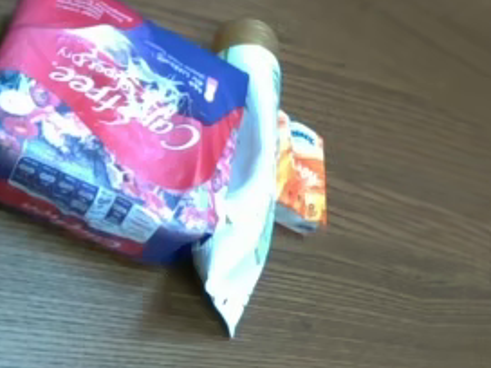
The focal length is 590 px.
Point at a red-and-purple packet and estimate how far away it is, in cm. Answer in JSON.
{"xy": [103, 119], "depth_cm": 29.3}
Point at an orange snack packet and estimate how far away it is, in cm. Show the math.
Location: (300, 213)
Edges: (301, 125), (301, 231)
Span in the image = 231 - 125 = 106 px
Actual span: about 7.6 cm
Depth = focal length * actual span / span in the image = 590 * 7.6 / 106 = 42.3 cm
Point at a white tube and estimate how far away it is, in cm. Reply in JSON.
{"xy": [231, 253], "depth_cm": 32.7}
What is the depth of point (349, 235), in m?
0.447
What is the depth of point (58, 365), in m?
0.297
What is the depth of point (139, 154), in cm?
29.7
